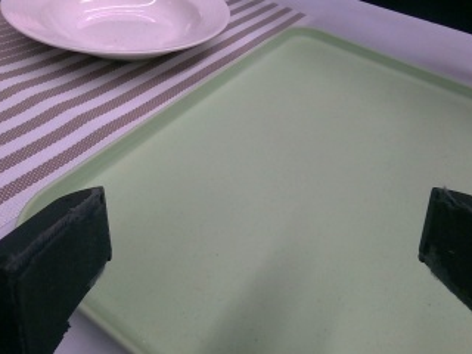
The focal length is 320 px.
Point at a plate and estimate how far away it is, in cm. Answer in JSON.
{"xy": [126, 30], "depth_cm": 33.5}
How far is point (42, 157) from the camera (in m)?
0.215
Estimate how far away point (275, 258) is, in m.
0.183
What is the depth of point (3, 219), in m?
0.182
